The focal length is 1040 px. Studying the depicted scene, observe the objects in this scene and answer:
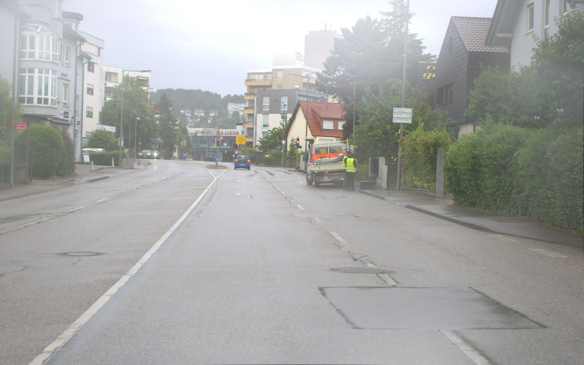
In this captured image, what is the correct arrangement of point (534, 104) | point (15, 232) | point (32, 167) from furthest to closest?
point (32, 167) → point (534, 104) → point (15, 232)

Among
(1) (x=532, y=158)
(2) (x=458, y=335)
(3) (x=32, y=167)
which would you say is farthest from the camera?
(3) (x=32, y=167)

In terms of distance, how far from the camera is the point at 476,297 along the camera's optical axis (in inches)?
463

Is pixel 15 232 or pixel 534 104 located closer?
pixel 15 232

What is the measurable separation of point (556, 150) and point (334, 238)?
20.2ft

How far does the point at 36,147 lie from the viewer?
56.2m

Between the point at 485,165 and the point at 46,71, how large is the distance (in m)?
47.1

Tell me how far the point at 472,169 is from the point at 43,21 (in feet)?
154

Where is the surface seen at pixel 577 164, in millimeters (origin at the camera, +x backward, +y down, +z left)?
(-21280, -288, -5872)

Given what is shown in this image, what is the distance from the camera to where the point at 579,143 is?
21.2 m

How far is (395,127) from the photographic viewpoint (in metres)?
49.9

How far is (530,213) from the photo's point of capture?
2595 cm

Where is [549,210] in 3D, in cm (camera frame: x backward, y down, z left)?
(-2374, 73, -590)

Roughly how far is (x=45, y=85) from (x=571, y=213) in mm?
52537

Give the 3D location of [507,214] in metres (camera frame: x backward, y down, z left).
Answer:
(-27.04, 0.92, -5.64)

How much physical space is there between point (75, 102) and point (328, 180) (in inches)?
1323

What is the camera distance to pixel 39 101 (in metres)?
69.4

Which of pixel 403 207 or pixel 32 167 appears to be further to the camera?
pixel 32 167

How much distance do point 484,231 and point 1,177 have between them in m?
25.6

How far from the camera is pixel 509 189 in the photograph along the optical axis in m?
26.7

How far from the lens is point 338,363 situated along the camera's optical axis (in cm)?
791

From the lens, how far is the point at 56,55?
6975 cm
